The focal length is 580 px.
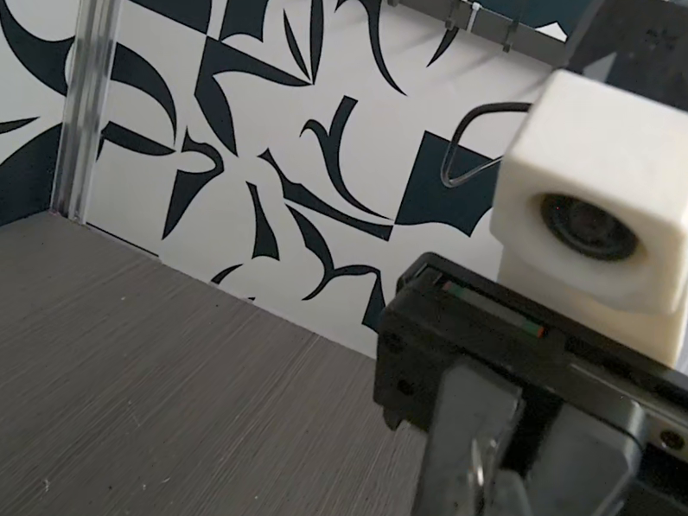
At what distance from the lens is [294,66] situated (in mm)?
799

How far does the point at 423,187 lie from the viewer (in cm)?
78.6

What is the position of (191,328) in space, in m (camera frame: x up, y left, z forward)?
(-0.075, 0.177, 0.796)

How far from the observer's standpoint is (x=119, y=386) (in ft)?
2.25

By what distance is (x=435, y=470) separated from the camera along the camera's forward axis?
0.13 meters

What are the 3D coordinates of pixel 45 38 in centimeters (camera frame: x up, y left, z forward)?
(27.1, 37.3, 82.8)

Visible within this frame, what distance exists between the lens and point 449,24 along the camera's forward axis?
2.215ft

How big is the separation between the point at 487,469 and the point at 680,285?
41 millimetres

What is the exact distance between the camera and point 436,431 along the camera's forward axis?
13.2 centimetres

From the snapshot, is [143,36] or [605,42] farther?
[143,36]

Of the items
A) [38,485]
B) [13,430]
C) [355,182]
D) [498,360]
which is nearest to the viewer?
[498,360]

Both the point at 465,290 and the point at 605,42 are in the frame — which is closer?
the point at 605,42

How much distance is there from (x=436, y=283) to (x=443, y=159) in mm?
618

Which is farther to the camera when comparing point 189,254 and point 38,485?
point 189,254

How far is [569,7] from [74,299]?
2.228ft

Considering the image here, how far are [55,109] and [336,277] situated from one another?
1.456 feet

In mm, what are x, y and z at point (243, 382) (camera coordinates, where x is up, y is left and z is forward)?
(-129, 105, 732)

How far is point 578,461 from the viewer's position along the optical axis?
4.80 inches

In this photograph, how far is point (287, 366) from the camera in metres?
0.77

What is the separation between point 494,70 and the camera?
2.288 ft

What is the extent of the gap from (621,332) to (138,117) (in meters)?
0.88

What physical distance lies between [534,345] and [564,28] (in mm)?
625

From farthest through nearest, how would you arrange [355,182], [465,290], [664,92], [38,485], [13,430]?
[355,182]
[13,430]
[38,485]
[465,290]
[664,92]
